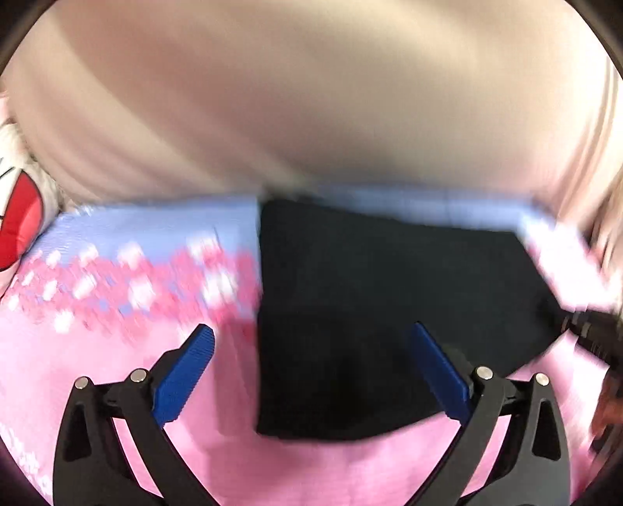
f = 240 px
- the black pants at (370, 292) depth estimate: 6.8 in
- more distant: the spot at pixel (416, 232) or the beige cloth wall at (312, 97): the spot at pixel (416, 232)
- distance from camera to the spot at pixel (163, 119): 6.2 in
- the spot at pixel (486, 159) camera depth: 7.7 in
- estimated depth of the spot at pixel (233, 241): 10.7 in
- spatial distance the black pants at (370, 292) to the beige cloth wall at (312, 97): 5.9 in
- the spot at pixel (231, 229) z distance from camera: 11.2 in
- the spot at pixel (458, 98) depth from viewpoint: 5.4 in
